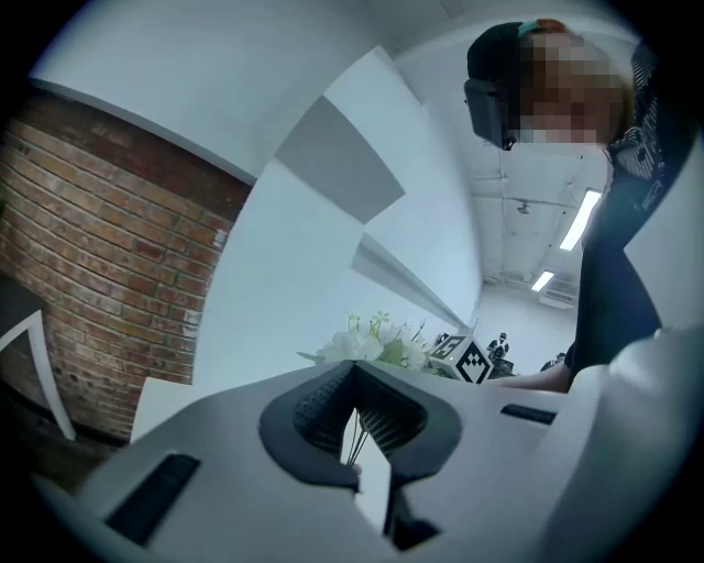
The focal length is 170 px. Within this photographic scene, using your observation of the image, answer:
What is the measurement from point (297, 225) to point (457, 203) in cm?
179.1

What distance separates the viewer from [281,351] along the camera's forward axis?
544 millimetres

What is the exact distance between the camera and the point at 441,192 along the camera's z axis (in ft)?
4.059

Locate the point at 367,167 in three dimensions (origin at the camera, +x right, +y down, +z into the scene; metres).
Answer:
(0.046, -0.362, 0.474)

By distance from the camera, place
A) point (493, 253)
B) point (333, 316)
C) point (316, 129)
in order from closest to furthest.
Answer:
point (316, 129)
point (333, 316)
point (493, 253)

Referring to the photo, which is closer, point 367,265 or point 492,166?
point 367,265

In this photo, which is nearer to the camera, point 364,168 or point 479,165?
point 364,168

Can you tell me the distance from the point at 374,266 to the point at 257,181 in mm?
801

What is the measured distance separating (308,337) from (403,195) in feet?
2.132

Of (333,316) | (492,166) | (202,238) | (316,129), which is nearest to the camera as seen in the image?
(316,129)

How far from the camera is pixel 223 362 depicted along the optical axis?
416 mm

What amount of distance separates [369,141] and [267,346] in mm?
724

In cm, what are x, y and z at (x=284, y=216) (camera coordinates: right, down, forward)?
(-20.7, -19.5, 46.3)

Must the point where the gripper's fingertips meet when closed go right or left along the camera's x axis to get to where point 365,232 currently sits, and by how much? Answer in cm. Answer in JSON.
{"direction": "right", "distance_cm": 4.8}

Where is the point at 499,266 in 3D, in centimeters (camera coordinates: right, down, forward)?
(363.5, -35.6, 336.8)

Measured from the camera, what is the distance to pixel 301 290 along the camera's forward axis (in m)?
0.556

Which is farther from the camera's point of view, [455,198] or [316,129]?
[455,198]

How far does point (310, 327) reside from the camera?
0.608 metres

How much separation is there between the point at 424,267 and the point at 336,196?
923 millimetres

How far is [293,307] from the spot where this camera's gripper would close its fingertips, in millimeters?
486

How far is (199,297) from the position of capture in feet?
1.579

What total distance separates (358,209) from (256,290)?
455 mm

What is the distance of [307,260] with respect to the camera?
546 millimetres

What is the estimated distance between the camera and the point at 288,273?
0.512 meters

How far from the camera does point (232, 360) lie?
0.433m

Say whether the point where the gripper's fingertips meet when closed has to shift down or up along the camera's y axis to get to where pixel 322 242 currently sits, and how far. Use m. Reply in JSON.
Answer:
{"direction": "up", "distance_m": 0.188}

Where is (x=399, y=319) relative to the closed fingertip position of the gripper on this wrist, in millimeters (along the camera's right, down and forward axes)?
(410, 294, 1344)
